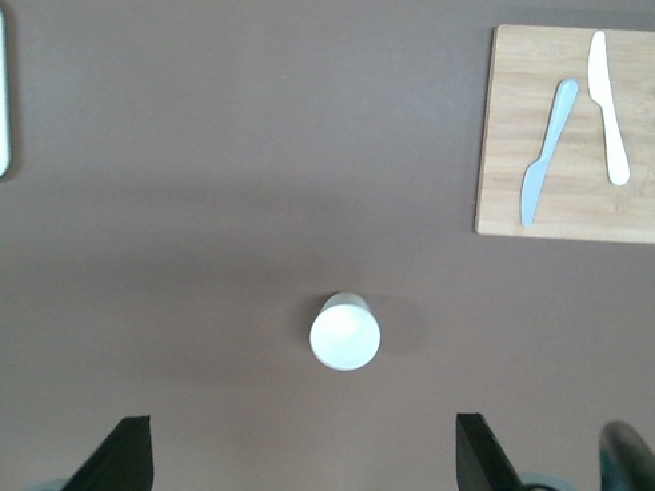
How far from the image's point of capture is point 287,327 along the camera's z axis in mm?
664

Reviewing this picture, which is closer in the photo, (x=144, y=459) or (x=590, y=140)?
(x=144, y=459)

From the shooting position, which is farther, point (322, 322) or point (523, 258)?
point (523, 258)

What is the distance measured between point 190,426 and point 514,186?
521 millimetres

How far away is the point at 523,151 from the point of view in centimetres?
59.9

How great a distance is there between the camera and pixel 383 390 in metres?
0.676

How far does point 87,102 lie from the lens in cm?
61.5

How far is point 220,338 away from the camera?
0.670m

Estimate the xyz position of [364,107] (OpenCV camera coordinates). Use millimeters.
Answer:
(44, -162, 602)

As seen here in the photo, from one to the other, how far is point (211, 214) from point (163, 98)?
0.486ft

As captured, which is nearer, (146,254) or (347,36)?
(347,36)

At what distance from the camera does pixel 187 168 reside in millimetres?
626

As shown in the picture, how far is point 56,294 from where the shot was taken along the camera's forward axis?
2.188ft

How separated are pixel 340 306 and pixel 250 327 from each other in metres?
0.145

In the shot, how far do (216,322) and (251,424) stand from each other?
150 millimetres

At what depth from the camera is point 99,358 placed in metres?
0.683

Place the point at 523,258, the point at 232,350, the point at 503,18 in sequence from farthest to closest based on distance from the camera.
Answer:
1. the point at 232,350
2. the point at 523,258
3. the point at 503,18

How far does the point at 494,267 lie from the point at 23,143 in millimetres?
596

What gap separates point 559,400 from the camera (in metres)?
0.669

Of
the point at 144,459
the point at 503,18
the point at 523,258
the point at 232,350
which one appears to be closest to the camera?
the point at 144,459

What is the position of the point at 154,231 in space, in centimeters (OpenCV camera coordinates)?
(-21.5, -1.7, 64.4)

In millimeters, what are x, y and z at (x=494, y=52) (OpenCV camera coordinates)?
(190, -220, 578)

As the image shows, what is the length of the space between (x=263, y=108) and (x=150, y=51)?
0.147 m
